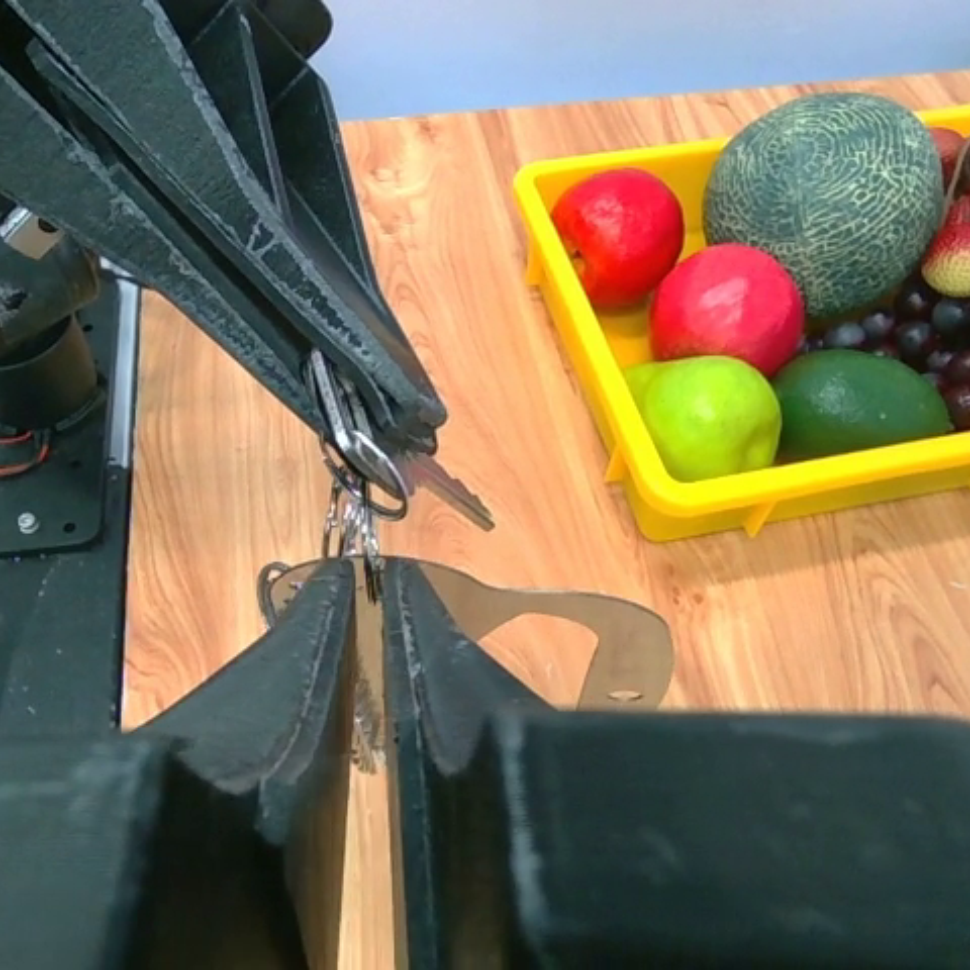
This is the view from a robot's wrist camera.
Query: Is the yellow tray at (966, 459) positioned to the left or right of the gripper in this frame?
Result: right
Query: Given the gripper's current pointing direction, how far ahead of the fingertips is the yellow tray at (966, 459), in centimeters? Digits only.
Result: 17.9
